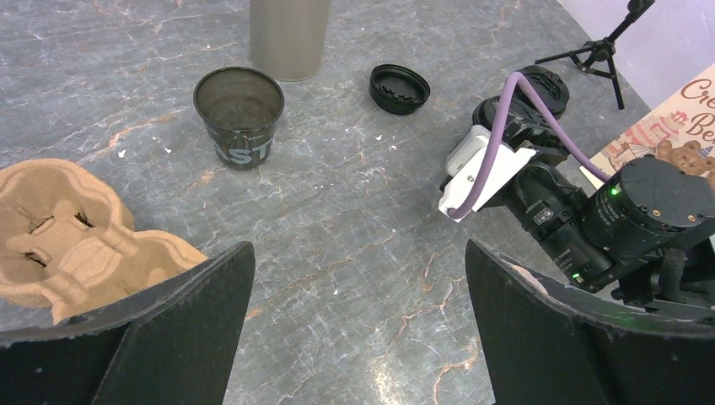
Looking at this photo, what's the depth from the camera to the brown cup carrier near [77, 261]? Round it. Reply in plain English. The distance between the lens and the brown cup carrier near [77, 261] is 11 in.
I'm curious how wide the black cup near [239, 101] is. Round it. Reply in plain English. For the black cup near [239, 101], the width is 3 in.
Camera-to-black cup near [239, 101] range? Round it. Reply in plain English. From where the picture was taken, the black cup near [239, 101] is about 16 in away.
